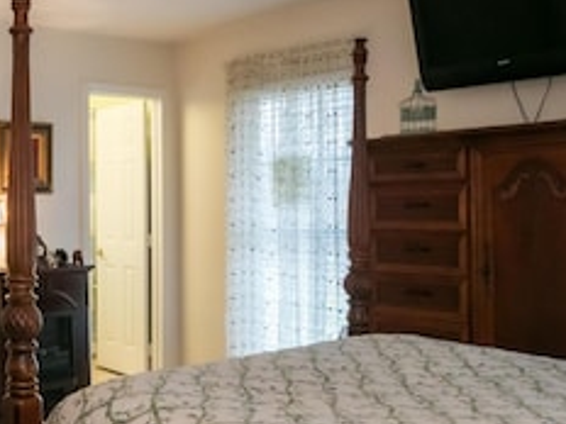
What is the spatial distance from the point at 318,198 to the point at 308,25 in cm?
101

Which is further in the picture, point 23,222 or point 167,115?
point 167,115

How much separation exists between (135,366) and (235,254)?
128cm

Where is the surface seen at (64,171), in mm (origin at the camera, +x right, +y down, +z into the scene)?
(-1381, -261, 4838)

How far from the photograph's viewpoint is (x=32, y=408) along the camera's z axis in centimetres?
215

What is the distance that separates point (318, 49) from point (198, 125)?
111cm

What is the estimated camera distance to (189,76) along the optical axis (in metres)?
5.44

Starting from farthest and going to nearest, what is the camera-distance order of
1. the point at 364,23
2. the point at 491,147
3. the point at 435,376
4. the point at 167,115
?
the point at 167,115 > the point at 364,23 > the point at 491,147 > the point at 435,376

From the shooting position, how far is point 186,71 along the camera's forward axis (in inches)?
215

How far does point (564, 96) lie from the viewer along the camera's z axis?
396 cm

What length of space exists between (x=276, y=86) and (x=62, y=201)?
1.49 m

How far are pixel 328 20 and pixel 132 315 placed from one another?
8.06 ft

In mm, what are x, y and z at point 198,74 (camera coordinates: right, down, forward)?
(-586, -932, 5373)

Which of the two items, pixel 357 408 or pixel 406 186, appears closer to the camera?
pixel 357 408

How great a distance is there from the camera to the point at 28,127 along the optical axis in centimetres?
222

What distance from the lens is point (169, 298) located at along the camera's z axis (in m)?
5.43

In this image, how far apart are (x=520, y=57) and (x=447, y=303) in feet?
3.75

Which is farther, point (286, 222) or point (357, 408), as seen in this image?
point (286, 222)

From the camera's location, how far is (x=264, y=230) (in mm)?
4947

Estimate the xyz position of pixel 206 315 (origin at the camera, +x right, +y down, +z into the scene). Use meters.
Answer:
(-0.53, 0.71, 5.36)

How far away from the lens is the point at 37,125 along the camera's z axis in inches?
185

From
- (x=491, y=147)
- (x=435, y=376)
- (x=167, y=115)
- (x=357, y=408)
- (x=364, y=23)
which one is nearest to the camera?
(x=357, y=408)

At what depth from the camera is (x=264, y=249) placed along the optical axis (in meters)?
4.95
